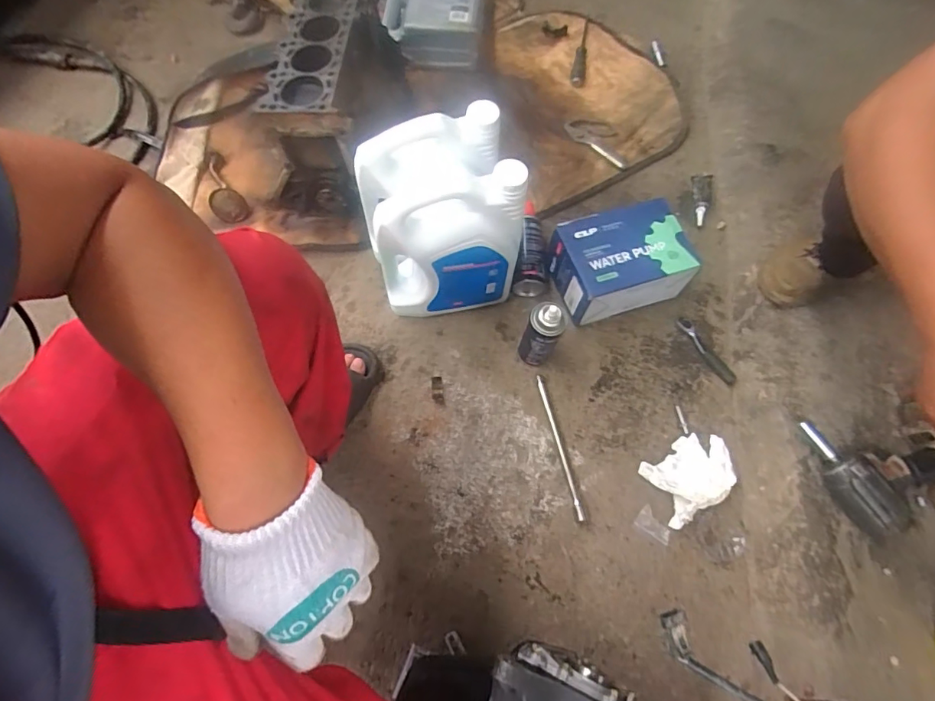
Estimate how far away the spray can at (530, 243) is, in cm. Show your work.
Edge pixels: (531, 201), (516, 296)
True span across the view ≈ 18.5 cm
Apparent span = √((531 − 516)² + (296 − 201)²) = 96 px
Focal length ≈ 480 px
Distance from the camera = focal length × true span / apparent span = 480 × 18.5 / 96 = 92.5 cm
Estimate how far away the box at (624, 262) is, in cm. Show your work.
Edge pixels: (551, 280), (686, 238)
True span across the view ≈ 25.7 cm
Apparent span = √((686 − 551)² + (280 − 238)²) = 141 px
Distance from the camera = focal length × true span / apparent span = 480 × 25.7 / 141 = 87.5 cm
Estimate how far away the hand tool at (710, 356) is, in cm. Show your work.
Edge pixels: (677, 319), (733, 385)
True span across the view ≈ 15.9 cm
Apparent span = √((733 − 677)² + (385 − 319)²) = 87 px
Distance from the camera = focal length × true span / apparent span = 480 × 15.9 / 87 = 87.7 cm
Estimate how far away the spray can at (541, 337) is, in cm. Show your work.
Edge pixels: (554, 303), (531, 366)
True span across the view ≈ 11.0 cm
Apparent span = √((554 − 531)² + (366 − 303)²) = 67 px
Distance from the camera = focal length × true span / apparent span = 480 × 11.0 / 67 = 78.8 cm
